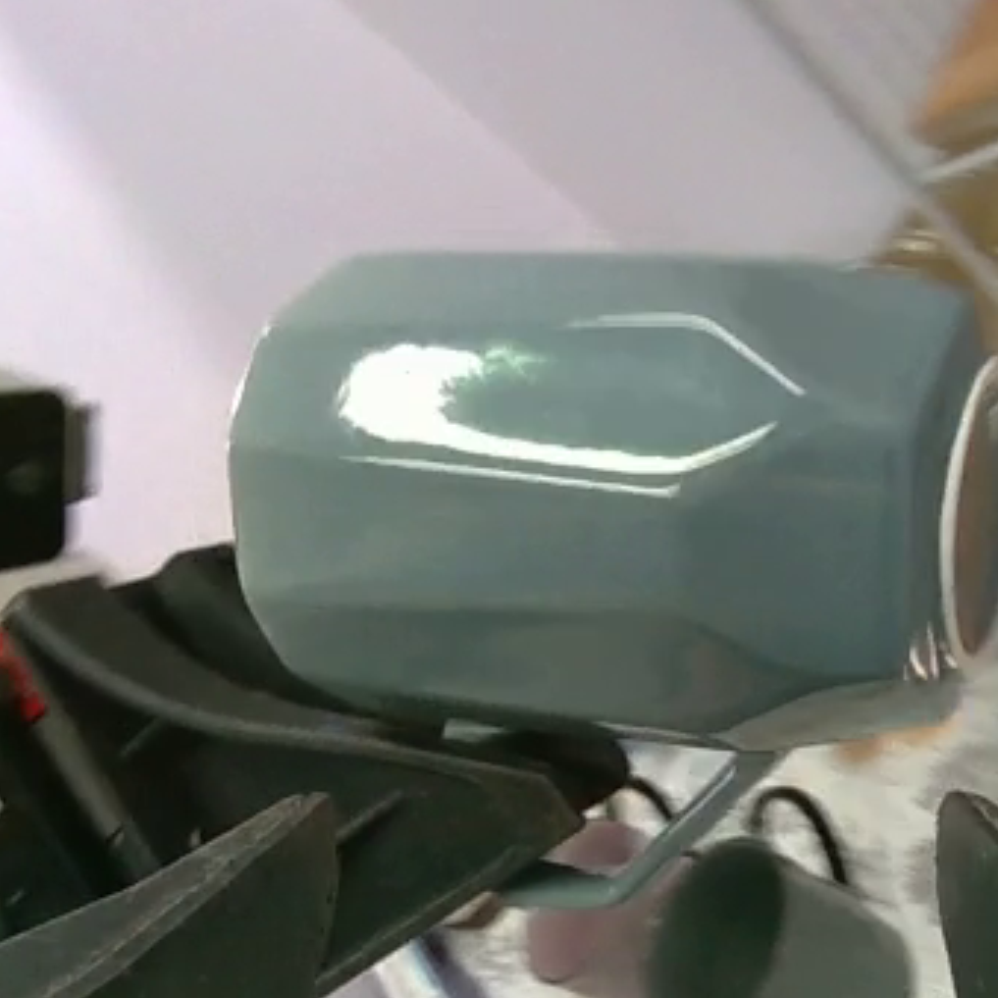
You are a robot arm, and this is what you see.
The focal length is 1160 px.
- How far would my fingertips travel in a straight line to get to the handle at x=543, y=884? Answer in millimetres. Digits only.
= 75
